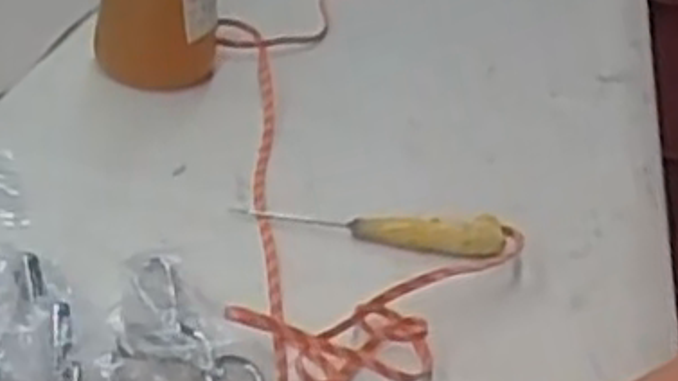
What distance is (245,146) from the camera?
578mm

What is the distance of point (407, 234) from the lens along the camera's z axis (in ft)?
1.715

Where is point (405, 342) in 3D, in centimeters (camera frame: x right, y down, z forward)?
(2.6, 6.0, 45.8)

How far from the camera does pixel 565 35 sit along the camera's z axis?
76.3cm

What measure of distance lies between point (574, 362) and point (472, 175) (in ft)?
0.475

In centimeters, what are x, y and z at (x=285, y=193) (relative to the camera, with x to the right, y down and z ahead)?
(-2.6, 0.1, 54.5)

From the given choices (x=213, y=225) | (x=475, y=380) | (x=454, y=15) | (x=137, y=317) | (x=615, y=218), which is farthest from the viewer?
(x=454, y=15)

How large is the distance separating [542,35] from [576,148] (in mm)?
134

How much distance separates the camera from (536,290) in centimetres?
51.9

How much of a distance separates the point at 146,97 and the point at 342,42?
14.8cm

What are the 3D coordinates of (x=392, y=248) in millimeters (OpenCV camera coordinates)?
(24, 26, 517)

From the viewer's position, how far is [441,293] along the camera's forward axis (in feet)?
1.615

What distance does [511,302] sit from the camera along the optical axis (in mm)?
510

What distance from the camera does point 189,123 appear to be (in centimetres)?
59.0

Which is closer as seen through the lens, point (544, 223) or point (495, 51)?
point (544, 223)

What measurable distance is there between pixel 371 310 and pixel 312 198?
9.6 cm

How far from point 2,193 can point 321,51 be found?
0.241 metres

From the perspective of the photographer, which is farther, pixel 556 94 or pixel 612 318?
pixel 556 94

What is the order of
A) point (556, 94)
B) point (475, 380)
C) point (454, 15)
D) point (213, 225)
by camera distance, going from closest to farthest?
point (475, 380) → point (213, 225) → point (556, 94) → point (454, 15)

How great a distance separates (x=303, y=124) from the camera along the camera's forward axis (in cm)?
60.5

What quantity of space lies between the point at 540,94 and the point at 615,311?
0.205 m

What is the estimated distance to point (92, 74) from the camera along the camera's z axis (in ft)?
2.016

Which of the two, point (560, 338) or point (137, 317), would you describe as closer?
point (137, 317)
